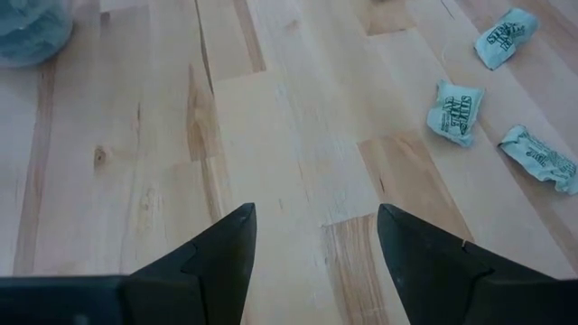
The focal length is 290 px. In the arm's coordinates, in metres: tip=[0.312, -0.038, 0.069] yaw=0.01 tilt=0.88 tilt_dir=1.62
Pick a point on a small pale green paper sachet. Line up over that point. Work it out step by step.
Small pale green paper sachet: pixel (548, 166)
Going straight down, the gripper lands at: (314, 256)
Gap right in the image ≈ 0.145 m
Gap up in the image ≈ 0.051 m
Image right, in the arm's axes = (cos(yaw), sin(yaw)) = (cos(0.01), sin(0.01)) = (1.000, 0.010)
Image up, in the arm's axes = (-sin(yaw), cos(yaw)) = (-0.010, 1.000)
Move = gap right × image right + gap up × image up = 0.145 × (1.000, 0.010) + 0.051 × (-0.010, 1.000) = (0.144, 0.052) m
New position = tip + move = (0.312, -0.038) + (0.144, 0.052) = (0.456, 0.014) m
Length of the move = √(0.144² + 0.052²) = 0.153 m
Lined up before moving (within 0.02 m)? 0.153 ≥ 0.02, so no
